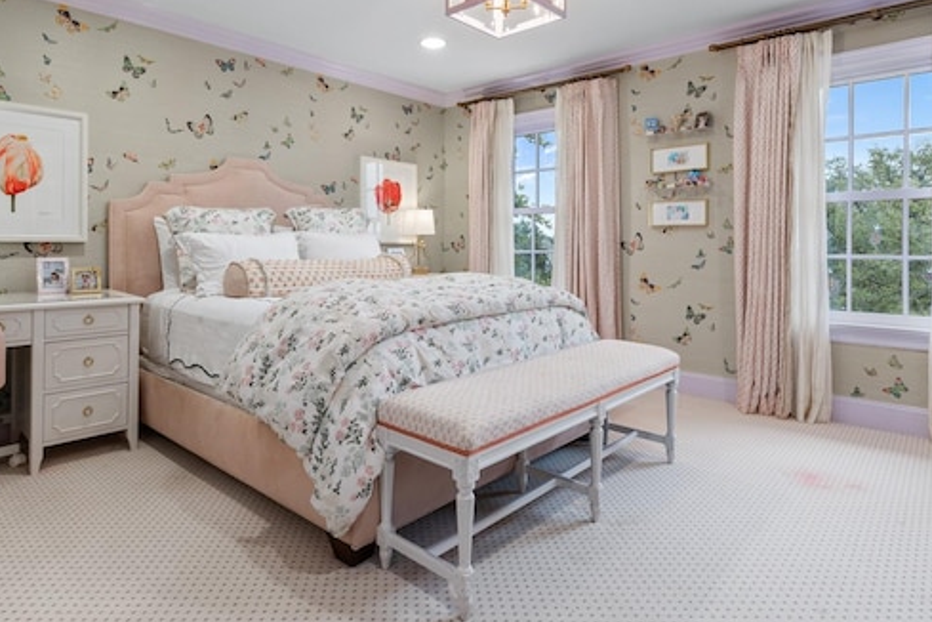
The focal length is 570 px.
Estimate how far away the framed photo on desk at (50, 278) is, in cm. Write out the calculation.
Edge pixels: (52, 256), (52, 294)
True size: about 19.4 cm
Size in the image = 294 - 256 = 38 px
Distance from the camera = focal length * true size / size in the image = 570 * 19.4 / 38 = 291.0 cm
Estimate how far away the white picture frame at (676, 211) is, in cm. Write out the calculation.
Edge pixels: (650, 214), (707, 213)
True size: about 39.5 cm
Size in the image = sqrt((707 - 650)^2 + (214 - 213)^2) = 57 px
Distance from the camera = focal length * true size / size in the image = 570 * 39.5 / 57 = 395.0 cm
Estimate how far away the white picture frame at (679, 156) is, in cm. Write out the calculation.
Edge pixels: (651, 161), (709, 156)
True size: about 40.0 cm
Size in the image = sqrt((709 - 651)^2 + (161 - 156)^2) = 58 px
Distance from the camera = focal length * true size / size in the image = 570 * 40.0 / 58 = 393.1 cm
